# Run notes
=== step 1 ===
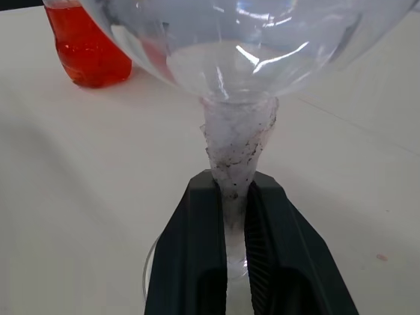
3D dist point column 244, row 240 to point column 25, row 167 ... 0.163 m
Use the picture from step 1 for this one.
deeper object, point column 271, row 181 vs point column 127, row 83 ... point column 127, row 83
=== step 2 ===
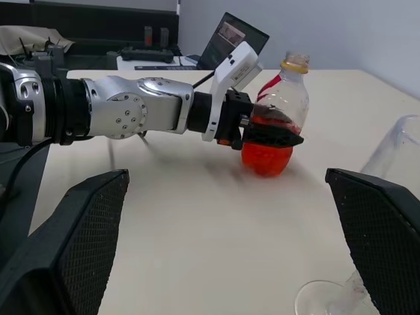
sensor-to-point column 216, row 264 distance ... 0.275 m
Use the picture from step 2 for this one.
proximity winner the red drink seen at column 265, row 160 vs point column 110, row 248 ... point column 110, row 248
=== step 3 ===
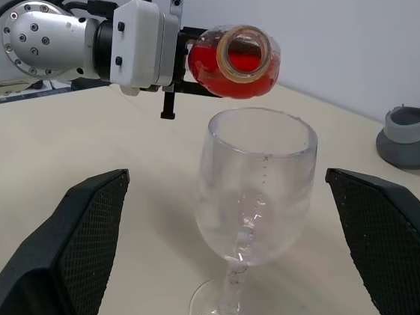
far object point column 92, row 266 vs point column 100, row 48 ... point column 100, row 48
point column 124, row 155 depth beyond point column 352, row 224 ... 0.350 m
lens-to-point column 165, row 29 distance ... 0.200 m
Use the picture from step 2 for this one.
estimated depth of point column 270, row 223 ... 0.325 m
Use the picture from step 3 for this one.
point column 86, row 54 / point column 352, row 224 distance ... 0.215 m
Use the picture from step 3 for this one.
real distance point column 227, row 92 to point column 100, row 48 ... 0.108 m
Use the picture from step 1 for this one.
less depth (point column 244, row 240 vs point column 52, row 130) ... point column 244, row 240
